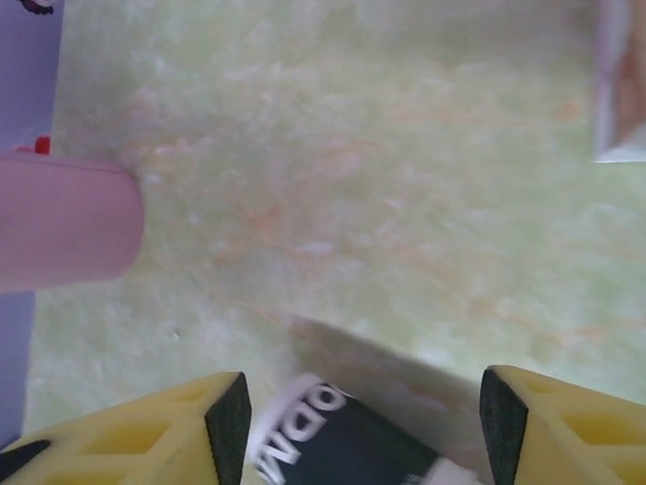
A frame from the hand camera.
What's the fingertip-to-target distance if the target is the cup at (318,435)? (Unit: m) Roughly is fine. 0.16 metres
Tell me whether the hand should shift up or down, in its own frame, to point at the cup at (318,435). down
